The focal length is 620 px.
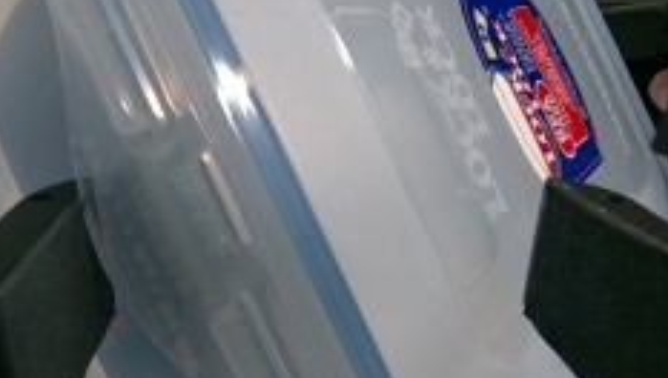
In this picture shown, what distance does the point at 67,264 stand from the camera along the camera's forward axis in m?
0.078

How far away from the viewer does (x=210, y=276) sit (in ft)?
0.265

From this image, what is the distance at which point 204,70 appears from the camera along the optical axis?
0.078m

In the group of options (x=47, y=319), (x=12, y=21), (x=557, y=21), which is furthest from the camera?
(x=557, y=21)

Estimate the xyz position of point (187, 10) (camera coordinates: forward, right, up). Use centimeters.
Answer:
(7.8, -1.8, 2.2)

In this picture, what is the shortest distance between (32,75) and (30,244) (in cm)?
4.9

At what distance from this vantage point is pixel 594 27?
0.702 ft

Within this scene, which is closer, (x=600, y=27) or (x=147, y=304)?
(x=147, y=304)

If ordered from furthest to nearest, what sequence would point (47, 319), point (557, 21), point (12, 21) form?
1. point (557, 21)
2. point (12, 21)
3. point (47, 319)

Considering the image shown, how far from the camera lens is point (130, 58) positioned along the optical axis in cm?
8.0

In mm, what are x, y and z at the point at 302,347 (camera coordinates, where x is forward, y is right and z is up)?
(78, -4, -20)

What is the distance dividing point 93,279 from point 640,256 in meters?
0.074

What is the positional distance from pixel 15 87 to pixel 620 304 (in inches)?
4.15

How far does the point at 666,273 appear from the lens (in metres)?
0.077

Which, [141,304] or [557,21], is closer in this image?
[141,304]

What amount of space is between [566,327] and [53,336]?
7.4 centimetres

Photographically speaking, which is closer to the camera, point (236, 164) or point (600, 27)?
point (236, 164)

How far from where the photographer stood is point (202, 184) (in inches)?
3.10

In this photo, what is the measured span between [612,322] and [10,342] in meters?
0.076

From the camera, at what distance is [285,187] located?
0.254ft

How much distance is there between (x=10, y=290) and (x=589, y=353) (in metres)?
0.077

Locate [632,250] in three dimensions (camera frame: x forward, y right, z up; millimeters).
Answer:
(83, 38, -8)

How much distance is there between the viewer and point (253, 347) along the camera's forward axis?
0.080 m
